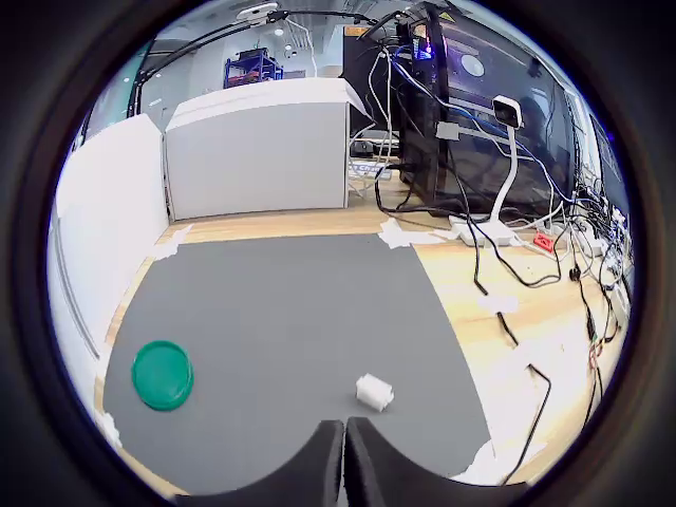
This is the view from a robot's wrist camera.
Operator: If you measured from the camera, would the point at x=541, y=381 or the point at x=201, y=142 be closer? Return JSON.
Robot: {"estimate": "point at x=541, y=381"}
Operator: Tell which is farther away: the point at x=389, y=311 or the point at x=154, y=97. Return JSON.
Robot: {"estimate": "point at x=154, y=97"}
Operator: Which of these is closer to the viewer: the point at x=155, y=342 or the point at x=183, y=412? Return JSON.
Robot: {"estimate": "point at x=183, y=412"}
